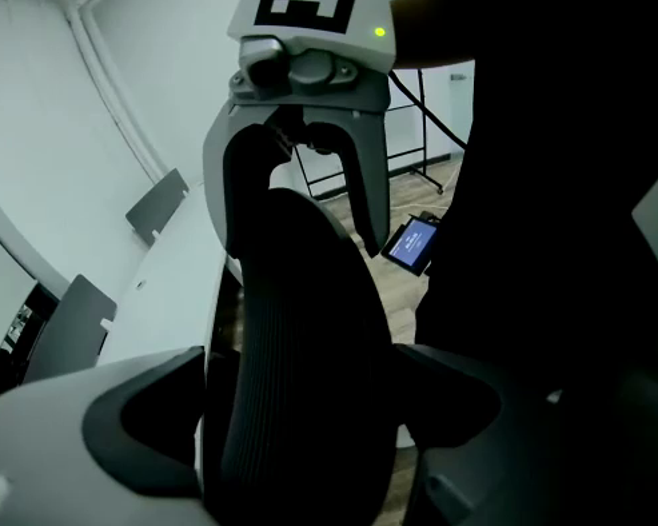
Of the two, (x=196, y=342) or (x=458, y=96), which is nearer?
(x=196, y=342)

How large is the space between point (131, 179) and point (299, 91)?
166.3 centimetres

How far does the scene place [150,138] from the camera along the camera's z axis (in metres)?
1.111

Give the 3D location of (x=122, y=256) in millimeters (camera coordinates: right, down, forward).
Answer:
(-1137, -17, 782)

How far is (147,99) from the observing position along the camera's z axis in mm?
944

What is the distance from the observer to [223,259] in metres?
0.736

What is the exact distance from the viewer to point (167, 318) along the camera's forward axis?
0.564 m

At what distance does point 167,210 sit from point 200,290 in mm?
1009

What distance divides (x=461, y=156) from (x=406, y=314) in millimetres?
2093

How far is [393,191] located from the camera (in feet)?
6.672

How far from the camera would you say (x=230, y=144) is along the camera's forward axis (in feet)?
0.383

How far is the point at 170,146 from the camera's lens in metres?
1.272

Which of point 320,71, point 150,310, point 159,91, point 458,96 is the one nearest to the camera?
point 320,71

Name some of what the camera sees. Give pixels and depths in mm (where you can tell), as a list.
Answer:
- office chair [304,302]
- white table [176,267]: 748 mm
- small lit screen [415,244]

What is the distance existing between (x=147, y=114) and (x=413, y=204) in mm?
2535

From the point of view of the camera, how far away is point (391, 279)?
1.638 metres

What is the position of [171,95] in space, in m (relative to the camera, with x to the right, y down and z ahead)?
(-1.238, -1.362, 1.019)

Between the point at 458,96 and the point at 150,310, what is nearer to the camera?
the point at 150,310
